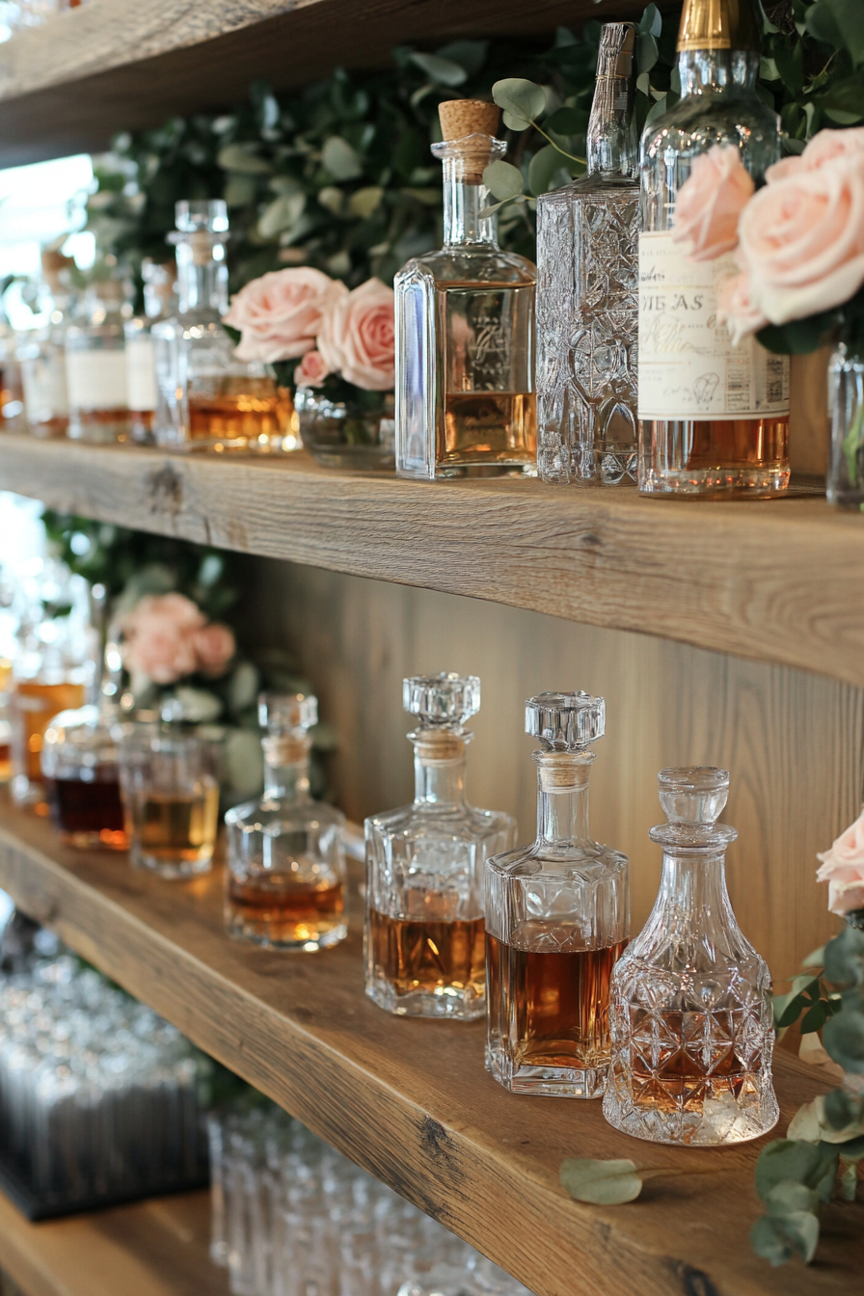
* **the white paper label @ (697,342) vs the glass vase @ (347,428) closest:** The white paper label.
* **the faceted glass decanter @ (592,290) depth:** 1.5 m.
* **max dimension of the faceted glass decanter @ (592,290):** 0.3 m.
